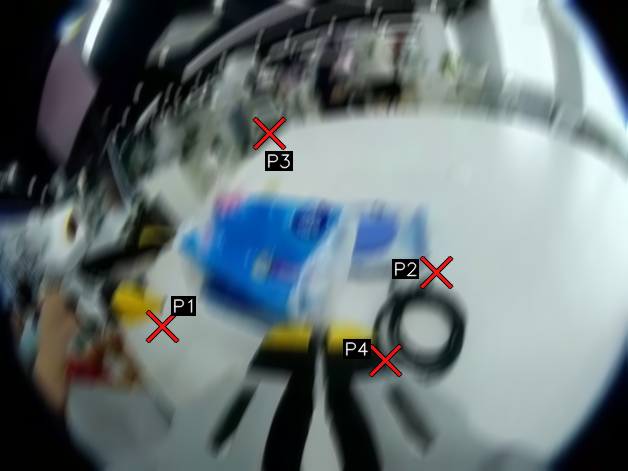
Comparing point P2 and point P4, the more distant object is point P2.
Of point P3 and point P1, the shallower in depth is point P1.
